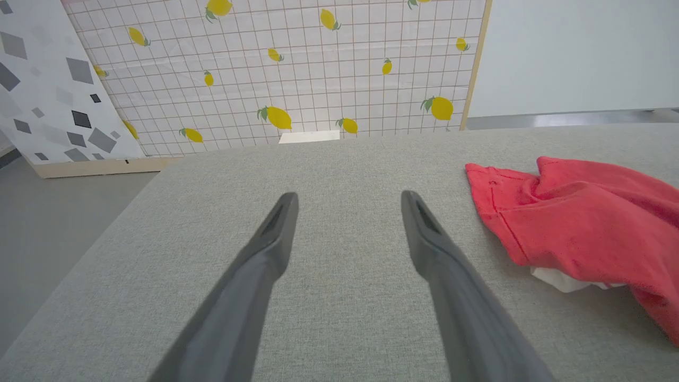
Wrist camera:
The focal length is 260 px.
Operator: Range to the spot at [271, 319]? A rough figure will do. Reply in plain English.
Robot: The distance between the camera and the spot at [271, 319] comes out to 0.21 metres.
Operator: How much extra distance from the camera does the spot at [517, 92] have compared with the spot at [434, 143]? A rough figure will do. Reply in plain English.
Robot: The spot at [517, 92] is farther from the camera than the spot at [434, 143] by 0.67 metres.
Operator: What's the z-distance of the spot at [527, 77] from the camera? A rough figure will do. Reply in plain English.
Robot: The distance from the camera to the spot at [527, 77] is 1.06 metres.
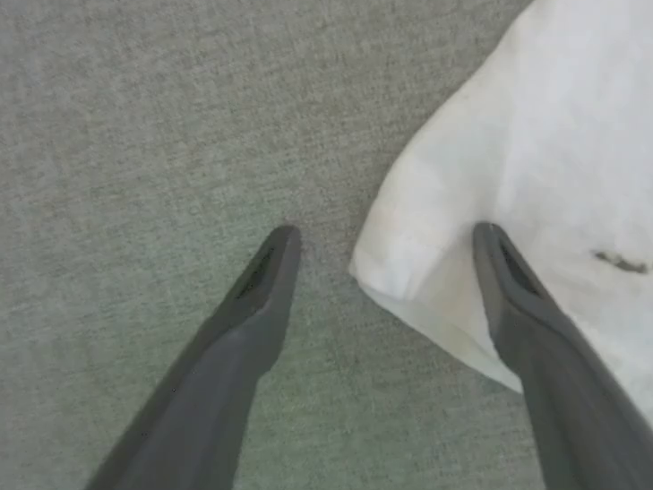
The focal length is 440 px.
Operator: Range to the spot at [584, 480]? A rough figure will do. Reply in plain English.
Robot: The distance between the camera and the spot at [584, 480] comes out to 0.06 metres.
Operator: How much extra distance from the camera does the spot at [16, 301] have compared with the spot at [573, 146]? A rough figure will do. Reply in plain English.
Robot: The spot at [16, 301] is farther from the camera than the spot at [573, 146] by 0.03 metres.
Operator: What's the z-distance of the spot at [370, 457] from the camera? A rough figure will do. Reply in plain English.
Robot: The distance from the camera to the spot at [370, 457] is 0.11 metres.
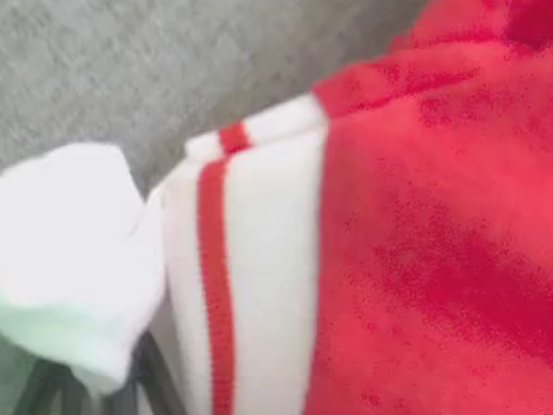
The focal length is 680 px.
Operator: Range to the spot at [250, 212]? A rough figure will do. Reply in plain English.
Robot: The distance between the camera and the spot at [250, 212] comes out to 0.10 metres.
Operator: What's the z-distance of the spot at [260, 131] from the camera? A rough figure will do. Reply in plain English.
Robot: The distance from the camera to the spot at [260, 131] is 0.10 metres.
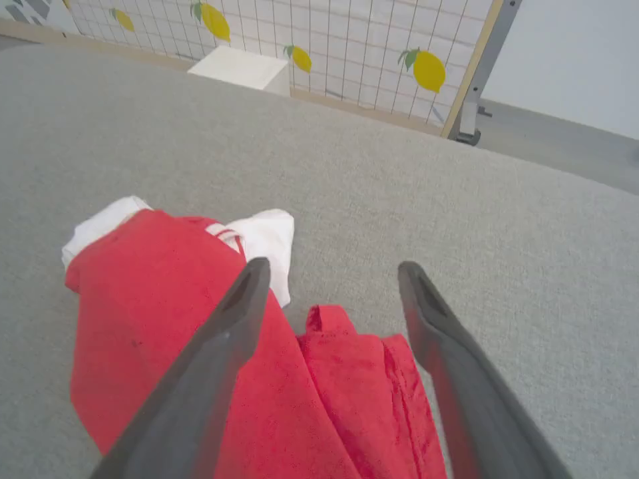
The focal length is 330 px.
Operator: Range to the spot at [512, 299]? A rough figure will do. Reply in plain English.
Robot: The distance between the camera and the spot at [512, 299] comes out to 0.27 metres.
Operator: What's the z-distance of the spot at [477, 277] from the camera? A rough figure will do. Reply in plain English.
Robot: The distance from the camera to the spot at [477, 277] is 0.28 metres.
